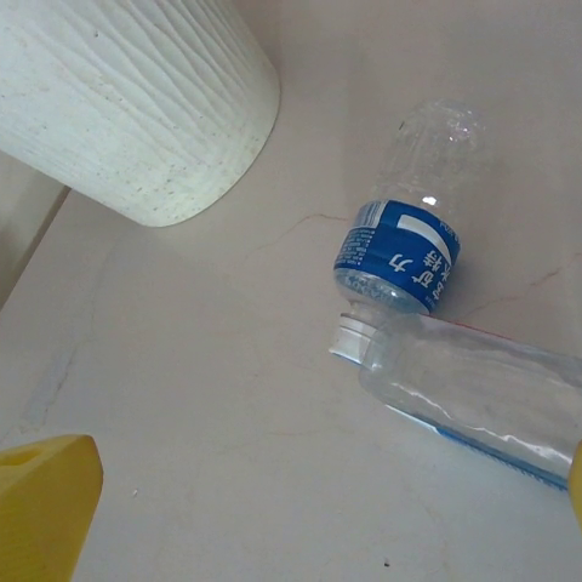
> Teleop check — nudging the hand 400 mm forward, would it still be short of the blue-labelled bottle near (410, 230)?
No.
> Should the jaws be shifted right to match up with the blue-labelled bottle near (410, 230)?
Yes.
